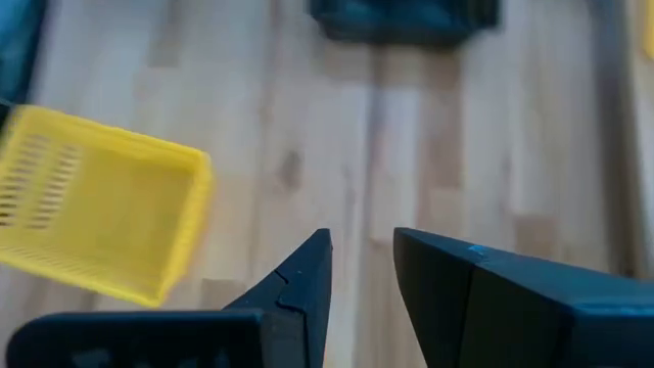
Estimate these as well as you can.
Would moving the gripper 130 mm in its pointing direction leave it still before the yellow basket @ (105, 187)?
Yes
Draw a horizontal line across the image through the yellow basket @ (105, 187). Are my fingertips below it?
Yes.
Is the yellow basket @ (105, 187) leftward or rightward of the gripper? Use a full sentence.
Compared with the jaws, the yellow basket @ (105, 187) is off to the left.
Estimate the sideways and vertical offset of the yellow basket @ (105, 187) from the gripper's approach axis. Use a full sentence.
The sideways and vertical offset from the gripper's axis to the yellow basket @ (105, 187) is 213 mm to the left and 49 mm down.
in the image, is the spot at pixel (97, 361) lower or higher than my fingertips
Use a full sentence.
In the image, the spot at pixel (97, 361) appears lower than the fingertips.
